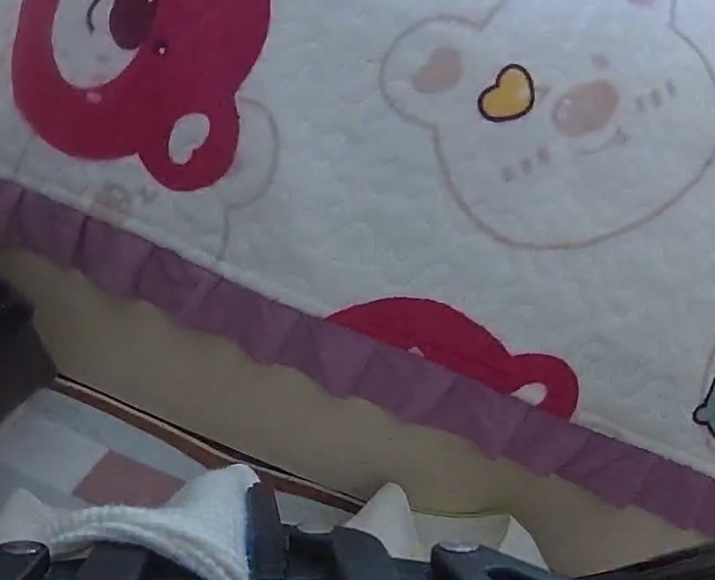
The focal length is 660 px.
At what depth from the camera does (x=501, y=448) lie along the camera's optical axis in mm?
481

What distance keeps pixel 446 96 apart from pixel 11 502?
37.7cm

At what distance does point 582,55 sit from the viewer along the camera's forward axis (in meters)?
0.43

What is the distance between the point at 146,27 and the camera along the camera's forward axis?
0.43 m

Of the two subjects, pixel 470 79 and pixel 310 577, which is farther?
pixel 470 79

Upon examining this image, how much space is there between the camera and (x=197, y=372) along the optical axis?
48.6cm

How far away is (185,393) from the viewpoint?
48.9 centimetres

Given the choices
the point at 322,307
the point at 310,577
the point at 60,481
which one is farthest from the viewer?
the point at 322,307

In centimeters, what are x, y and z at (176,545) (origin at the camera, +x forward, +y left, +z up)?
(9.5, 2.7, -4.0)

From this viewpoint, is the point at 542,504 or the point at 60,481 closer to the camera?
the point at 60,481

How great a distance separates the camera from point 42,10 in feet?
1.42

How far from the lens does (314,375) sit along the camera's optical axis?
1.565ft

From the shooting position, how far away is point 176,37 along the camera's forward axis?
1.427 ft

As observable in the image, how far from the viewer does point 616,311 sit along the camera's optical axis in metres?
0.46

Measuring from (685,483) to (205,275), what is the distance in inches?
16.24

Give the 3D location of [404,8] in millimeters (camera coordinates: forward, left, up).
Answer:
(426, -38, 192)

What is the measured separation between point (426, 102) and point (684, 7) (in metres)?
0.22

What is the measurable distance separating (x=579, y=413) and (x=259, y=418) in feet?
0.80

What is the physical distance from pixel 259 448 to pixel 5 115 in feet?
1.07

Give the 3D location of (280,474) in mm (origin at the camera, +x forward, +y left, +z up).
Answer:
(497, 58, -141)

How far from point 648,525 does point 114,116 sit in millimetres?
524

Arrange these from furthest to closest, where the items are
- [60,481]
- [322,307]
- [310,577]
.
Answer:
[322,307] → [60,481] → [310,577]

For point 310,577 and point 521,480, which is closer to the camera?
point 310,577
